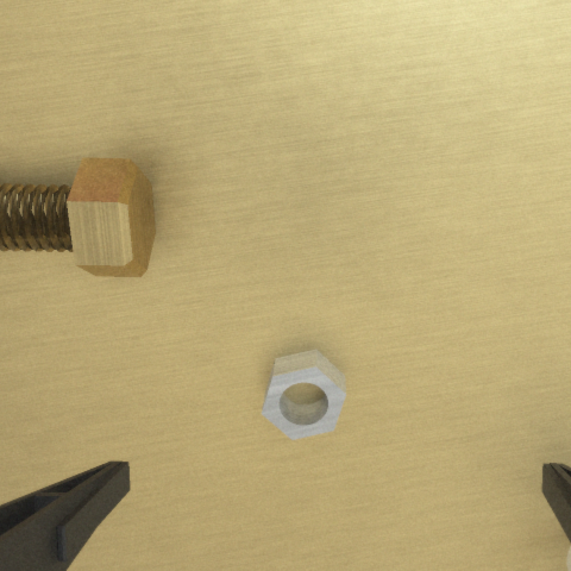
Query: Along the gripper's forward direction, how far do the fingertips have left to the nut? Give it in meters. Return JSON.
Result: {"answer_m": 0.087}
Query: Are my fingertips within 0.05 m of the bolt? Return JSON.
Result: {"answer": false}
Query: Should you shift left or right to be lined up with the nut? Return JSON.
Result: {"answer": "left"}
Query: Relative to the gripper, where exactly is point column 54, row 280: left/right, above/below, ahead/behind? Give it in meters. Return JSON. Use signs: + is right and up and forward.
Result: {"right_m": -0.097, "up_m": 0.035, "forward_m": 0.074}
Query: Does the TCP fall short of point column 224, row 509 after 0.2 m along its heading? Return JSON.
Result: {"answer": false}
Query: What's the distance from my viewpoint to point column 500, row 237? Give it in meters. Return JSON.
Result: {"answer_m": 0.222}
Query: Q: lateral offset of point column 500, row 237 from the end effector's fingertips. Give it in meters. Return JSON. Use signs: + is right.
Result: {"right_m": 0.050}
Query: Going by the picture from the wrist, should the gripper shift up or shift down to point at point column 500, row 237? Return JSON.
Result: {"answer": "up"}
